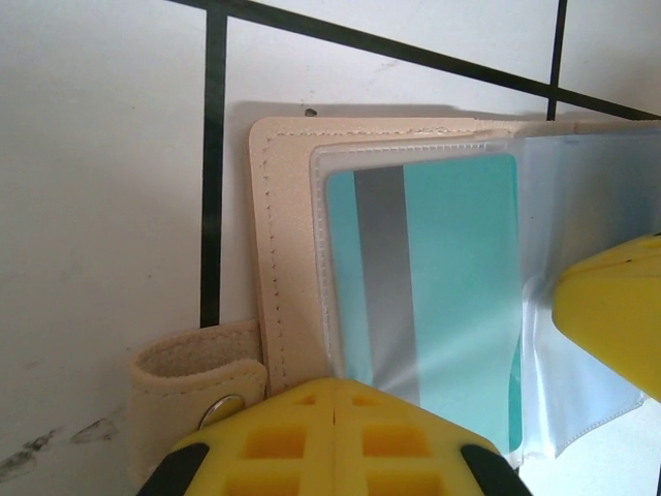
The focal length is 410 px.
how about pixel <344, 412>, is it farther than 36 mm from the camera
Yes.
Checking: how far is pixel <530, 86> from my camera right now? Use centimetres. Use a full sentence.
Relative to the camera, pixel <530, 86> sits at a depth of 11.7 cm.
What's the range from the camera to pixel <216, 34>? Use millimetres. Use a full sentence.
Looking through the camera, pixel <216, 34> is about 77 mm away.
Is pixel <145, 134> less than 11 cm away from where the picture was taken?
Yes.
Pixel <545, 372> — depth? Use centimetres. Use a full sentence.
The z-distance from the camera to pixel <545, 372> is 12.3 cm.
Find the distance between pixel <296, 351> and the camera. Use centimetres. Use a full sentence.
Pixel <296, 351> has a depth from the camera of 8.7 cm.
